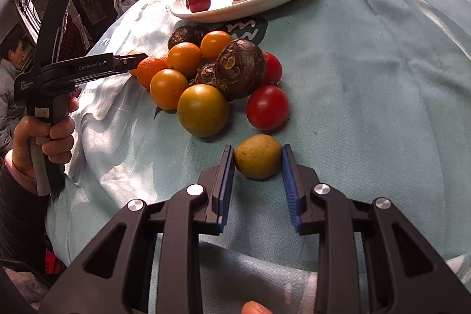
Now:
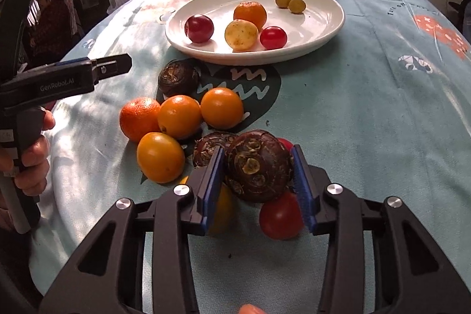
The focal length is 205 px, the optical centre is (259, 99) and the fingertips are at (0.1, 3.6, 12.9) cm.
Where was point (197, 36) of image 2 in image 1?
[196, 7]
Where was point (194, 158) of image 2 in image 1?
[195, 81]
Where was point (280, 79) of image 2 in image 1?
[267, 23]
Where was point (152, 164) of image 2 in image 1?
[161, 91]
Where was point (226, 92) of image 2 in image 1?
[220, 33]
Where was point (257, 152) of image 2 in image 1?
[234, 50]
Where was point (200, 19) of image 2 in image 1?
out of view
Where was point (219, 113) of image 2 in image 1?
[214, 48]
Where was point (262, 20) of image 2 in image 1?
out of view
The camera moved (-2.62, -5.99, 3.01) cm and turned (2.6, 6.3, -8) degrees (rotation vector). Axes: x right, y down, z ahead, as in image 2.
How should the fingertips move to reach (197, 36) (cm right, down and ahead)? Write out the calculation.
In image 1: (196, 7)
Lens distortion: too large to triangulate
Depth by eye ≈ 24.5 cm
Right of the camera ≈ -7.9 cm
Down from the camera ≈ -8.1 cm
Offset = (right, down, depth) - fingertips = (-7.9, -8.1, 24.5) - (0.1, 3.6, 12.9) = (-8.0, -11.7, 11.6) cm
Would the fingertips close on that exact spot? no
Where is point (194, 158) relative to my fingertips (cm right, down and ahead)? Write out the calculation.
In image 1: (195, 81)
Lens distortion: small
Corrected for the turn = (195, 81) rotated by (-2.6, -6.3, 8) degrees = (172, 79)
Disparity in y = 79 - 158 = -79 px
Pixels from centre = 79 - 99 = -20 px
Depth = (focal length · move down - pixels from centre · move ahead) / disparity = (205 · (-5.99) - (-20) · 3.01) / (-79) = (-1227.95 - (-60.2)) / (-79) = -1167.75 / (-79) = 14.8 cm
Right of the camera ≈ -5.0 cm
Down from the camera ≈ 4.6 cm
Offset = (right, down, depth) - fingertips = (-5.0, 4.6, 14.8) - (0.1, 3.6, 12.9) = (-5.1, 1.0, 1.9) cm
Would the fingertips close on that exact spot? no
